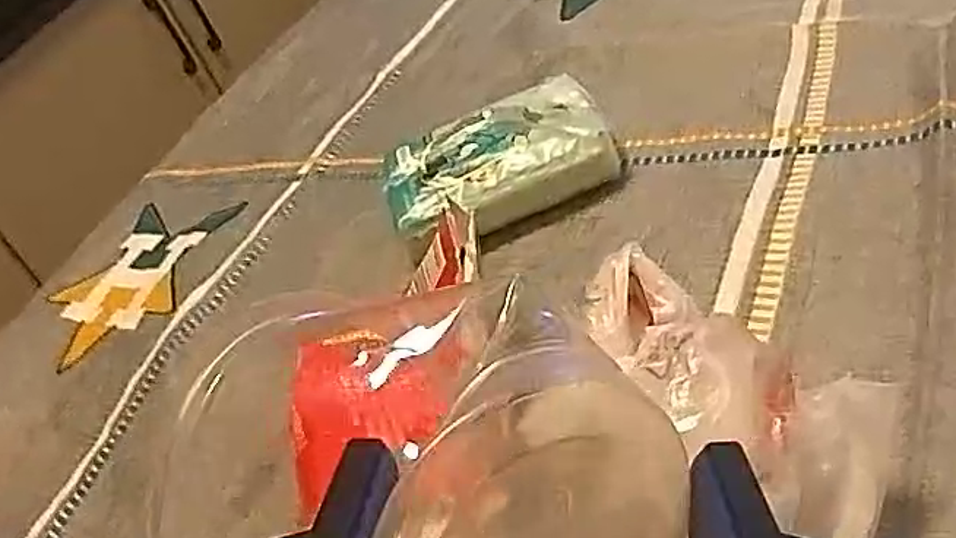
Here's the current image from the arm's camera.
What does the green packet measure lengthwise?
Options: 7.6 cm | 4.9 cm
7.6 cm
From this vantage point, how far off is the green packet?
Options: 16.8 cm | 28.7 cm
28.7 cm
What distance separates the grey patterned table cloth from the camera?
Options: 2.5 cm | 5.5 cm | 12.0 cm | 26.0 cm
26.0 cm
